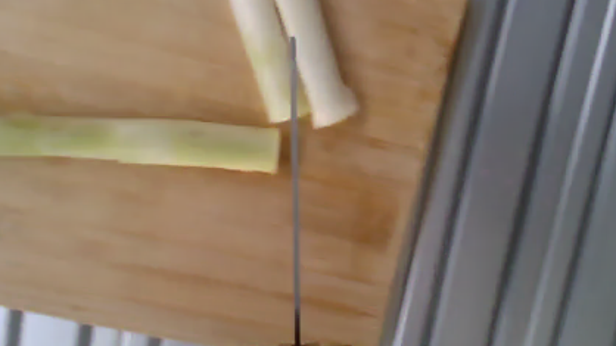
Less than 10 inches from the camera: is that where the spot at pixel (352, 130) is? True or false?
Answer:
false
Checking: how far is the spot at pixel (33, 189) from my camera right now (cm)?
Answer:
~35.8 centimeters
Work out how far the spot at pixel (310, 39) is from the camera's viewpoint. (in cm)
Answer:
~34.2 centimeters
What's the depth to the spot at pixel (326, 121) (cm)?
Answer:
~34.6 centimeters
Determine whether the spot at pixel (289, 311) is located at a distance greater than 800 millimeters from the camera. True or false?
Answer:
false
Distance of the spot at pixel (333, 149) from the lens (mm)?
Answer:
~365 millimeters
